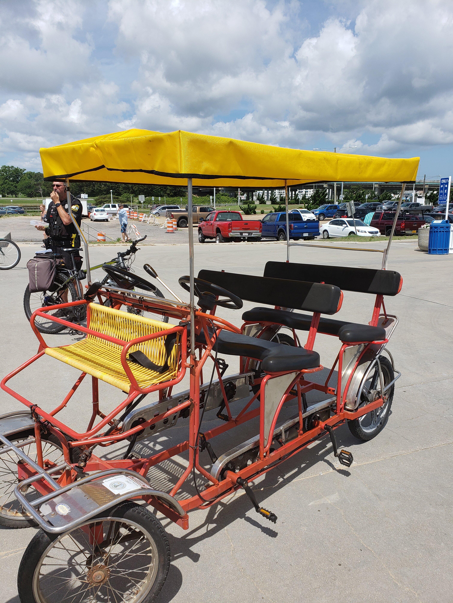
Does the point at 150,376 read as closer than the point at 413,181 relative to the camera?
Yes

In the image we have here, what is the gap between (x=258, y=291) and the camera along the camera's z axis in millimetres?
4242

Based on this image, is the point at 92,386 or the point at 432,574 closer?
the point at 432,574

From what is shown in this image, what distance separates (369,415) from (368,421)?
0.05 meters

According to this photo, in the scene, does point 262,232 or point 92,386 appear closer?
point 92,386

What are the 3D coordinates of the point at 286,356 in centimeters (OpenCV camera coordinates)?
(39, 36, 299)

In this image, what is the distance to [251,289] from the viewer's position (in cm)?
428

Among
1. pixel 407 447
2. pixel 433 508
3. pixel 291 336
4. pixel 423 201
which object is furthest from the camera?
pixel 423 201

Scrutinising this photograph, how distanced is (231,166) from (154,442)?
2297mm

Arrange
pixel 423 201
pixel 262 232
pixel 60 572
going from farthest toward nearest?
pixel 423 201
pixel 262 232
pixel 60 572

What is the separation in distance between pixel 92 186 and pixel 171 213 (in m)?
32.6

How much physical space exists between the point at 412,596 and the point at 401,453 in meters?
1.42

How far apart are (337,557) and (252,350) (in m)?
1.37

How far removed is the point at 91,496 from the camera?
6.73ft

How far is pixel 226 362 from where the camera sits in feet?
18.9

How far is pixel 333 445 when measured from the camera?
11.0 ft

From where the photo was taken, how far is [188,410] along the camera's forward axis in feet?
10.7

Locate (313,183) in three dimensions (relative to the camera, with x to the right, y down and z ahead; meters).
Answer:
(1.00, -1.35, 5.20)

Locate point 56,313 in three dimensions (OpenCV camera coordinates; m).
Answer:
(-2.64, 0.18, 7.03)

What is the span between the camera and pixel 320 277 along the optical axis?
15.9ft

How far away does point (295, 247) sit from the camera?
1958 centimetres

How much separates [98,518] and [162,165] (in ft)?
5.65

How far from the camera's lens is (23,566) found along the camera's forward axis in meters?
1.90
